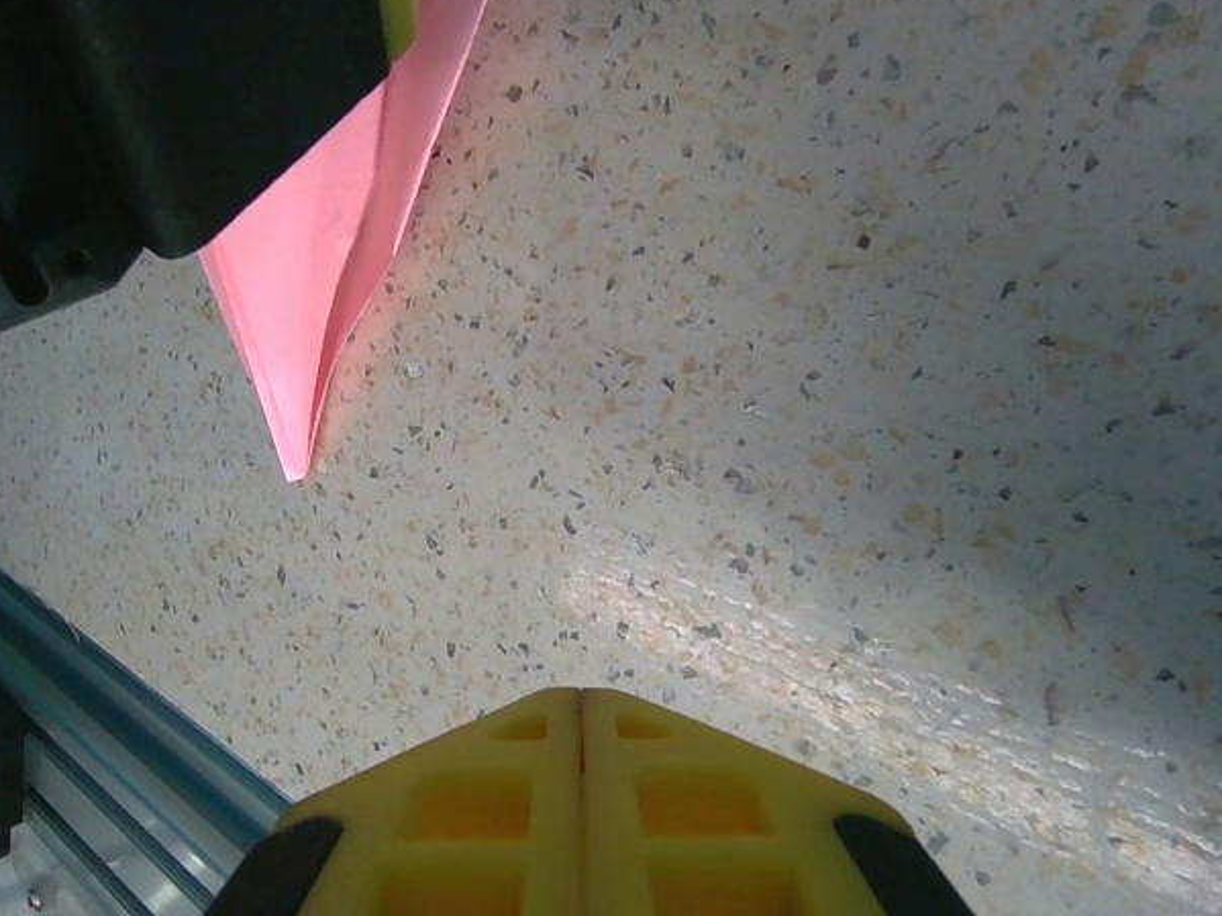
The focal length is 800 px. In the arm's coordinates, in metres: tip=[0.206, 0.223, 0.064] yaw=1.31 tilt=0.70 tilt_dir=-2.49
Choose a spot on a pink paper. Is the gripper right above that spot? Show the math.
Pink paper: pixel (294, 268)
Spot straight below the gripper: (761, 616)
Offset right in the image ≈ -0.109 m
Offset up in the image ≈ 0.069 m
Image right, in the arm's axes = (cos(yaw), sin(yaw)) = (cos(1.31), sin(1.31)) = (0.258, 0.966)
Image up, in the arm's axes = (-sin(yaw), cos(yaw)) = (-0.966, 0.258)
Move = offset right * image right + offset up * image up = -0.109 * (0.258, 0.966) + 0.069 * (-0.966, 0.258) = (-0.095, -0.087) m
New position = tip + move = (0.206, 0.223) + (-0.095, -0.087) = (0.111, 0.136) m
Distance to move = sqrt((-0.095)^2 + (-0.087)^2) = 0.129 m
Lined up (within 0.02 m)? 0.129 >= 0.02, so no
